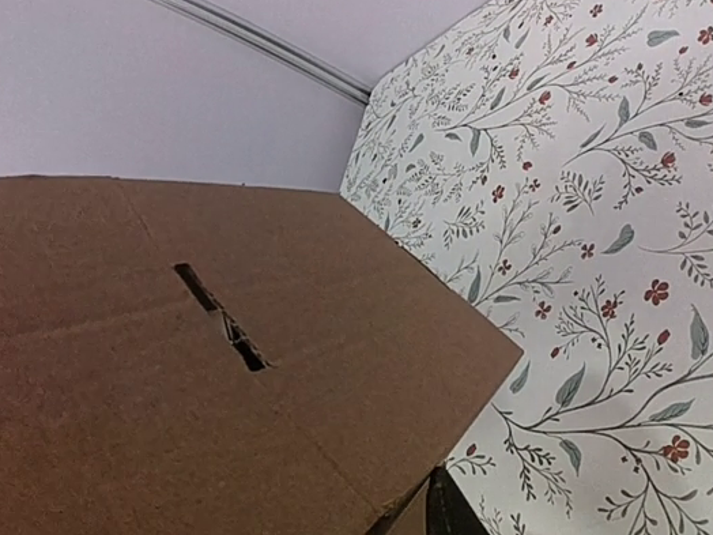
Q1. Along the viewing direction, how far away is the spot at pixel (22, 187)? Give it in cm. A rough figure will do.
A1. 8 centimetres or so.

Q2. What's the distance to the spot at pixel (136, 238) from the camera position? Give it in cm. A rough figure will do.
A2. Close to 9 centimetres.

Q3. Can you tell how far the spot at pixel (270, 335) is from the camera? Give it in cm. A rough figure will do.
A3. The depth is 9 centimetres.

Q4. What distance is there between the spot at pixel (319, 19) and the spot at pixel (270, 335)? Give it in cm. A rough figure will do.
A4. About 75 centimetres apart.

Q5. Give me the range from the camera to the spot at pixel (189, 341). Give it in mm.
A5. Maybe 77 millimetres.

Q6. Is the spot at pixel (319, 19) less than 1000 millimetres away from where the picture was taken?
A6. yes

